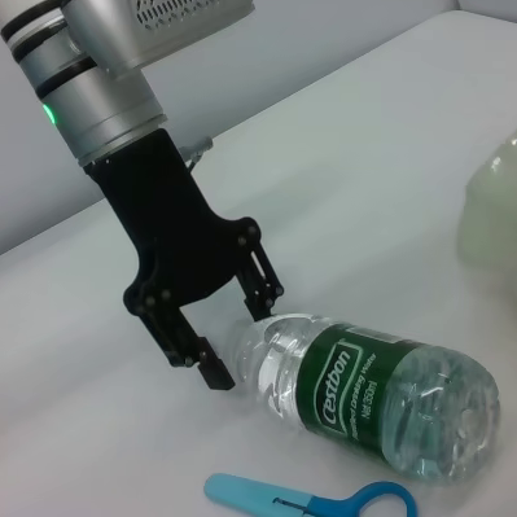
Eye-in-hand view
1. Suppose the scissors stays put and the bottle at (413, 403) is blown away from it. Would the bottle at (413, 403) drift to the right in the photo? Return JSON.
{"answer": "yes"}
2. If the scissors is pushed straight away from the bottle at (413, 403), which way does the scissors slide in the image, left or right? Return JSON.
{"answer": "left"}
